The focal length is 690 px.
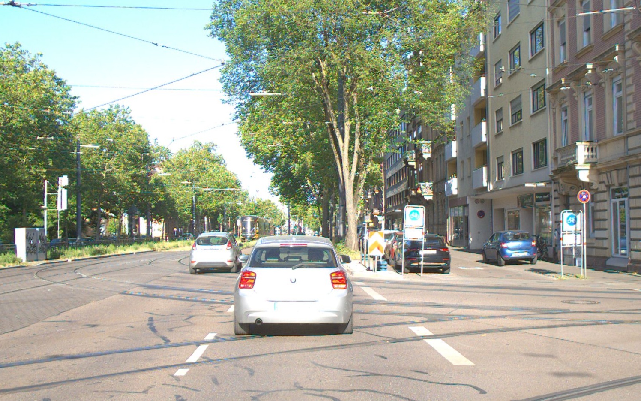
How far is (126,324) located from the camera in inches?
445

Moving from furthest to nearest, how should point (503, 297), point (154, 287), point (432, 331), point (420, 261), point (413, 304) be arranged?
point (420, 261) > point (154, 287) > point (503, 297) > point (413, 304) > point (432, 331)

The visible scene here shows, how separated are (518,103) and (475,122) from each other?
378 inches

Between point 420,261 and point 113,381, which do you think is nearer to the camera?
point 113,381

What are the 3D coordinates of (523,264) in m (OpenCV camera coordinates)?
(9.18, 2.76, 31.15)

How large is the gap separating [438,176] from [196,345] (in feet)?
177

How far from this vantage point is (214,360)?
8.05 metres

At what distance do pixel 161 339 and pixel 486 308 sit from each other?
21.7 feet

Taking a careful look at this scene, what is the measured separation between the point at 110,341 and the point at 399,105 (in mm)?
30420

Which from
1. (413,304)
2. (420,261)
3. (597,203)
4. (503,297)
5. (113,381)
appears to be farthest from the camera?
(597,203)

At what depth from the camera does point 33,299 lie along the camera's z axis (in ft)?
50.1

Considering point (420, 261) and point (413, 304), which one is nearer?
point (413, 304)

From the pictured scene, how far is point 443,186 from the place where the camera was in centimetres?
5906

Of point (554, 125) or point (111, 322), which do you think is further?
point (554, 125)

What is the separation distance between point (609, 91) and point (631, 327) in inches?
712

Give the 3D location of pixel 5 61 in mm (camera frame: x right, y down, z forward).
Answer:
(-25260, -10581, 55835)

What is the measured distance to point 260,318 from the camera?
30.1 ft

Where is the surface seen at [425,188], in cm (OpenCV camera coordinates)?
(981, -103, 6466)

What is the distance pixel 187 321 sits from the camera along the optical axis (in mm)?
11624

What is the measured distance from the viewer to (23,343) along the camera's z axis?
9.51 meters

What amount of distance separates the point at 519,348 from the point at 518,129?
3137cm

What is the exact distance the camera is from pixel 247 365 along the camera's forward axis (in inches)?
307

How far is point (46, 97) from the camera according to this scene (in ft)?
183
